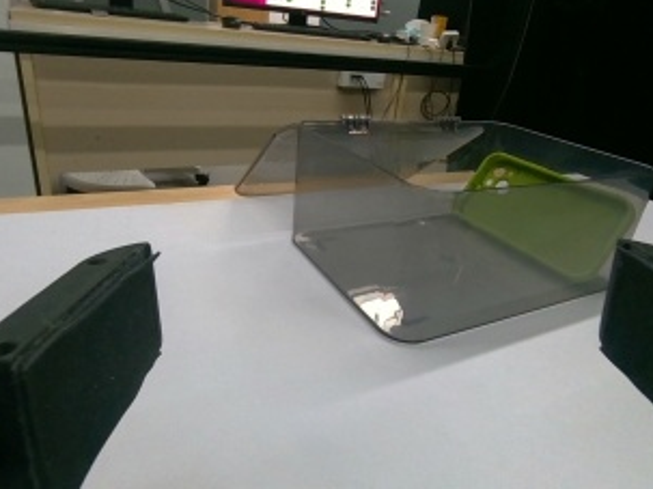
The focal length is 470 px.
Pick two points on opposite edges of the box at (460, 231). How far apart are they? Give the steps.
True span: about 25.4 cm
Edges: (294, 231), (632, 231)
Span in pixels = 632 - 294 = 338 px
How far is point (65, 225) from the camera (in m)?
0.374
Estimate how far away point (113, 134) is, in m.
1.339
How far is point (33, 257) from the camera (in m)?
0.323
